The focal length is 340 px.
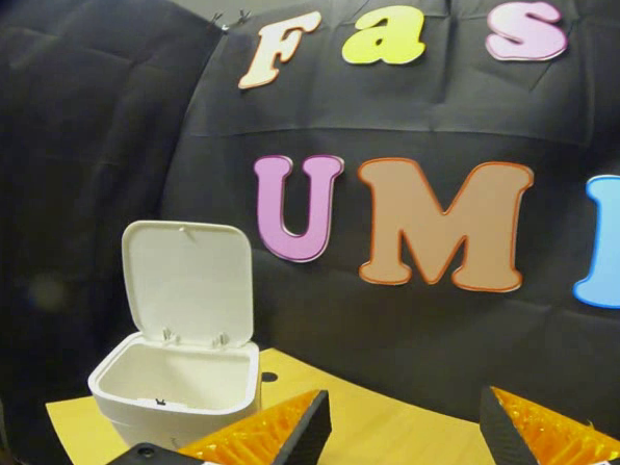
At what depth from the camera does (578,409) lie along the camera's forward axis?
0.428m

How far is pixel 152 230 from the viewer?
0.413 metres

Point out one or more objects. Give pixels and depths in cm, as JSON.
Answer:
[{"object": "bin", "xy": [178, 391], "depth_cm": 43.3}]

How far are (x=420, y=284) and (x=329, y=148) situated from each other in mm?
419

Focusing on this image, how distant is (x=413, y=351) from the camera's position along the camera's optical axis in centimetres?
66.7

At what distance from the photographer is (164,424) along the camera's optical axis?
0.907 ft

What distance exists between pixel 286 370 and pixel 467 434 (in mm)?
501

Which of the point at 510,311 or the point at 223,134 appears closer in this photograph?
the point at 510,311

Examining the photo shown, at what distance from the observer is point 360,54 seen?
2.583 ft

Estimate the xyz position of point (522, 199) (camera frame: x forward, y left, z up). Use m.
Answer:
(0.542, -0.384, 0.082)

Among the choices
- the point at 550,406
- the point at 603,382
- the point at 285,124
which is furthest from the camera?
the point at 285,124

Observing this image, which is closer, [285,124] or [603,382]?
[603,382]

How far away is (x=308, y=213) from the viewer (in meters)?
0.829

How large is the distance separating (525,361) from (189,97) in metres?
1.464

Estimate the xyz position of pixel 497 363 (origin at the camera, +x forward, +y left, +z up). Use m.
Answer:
(0.550, -0.359, -0.290)

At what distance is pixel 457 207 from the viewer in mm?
608

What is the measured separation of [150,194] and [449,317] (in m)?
1.141

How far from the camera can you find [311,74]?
2.819 feet
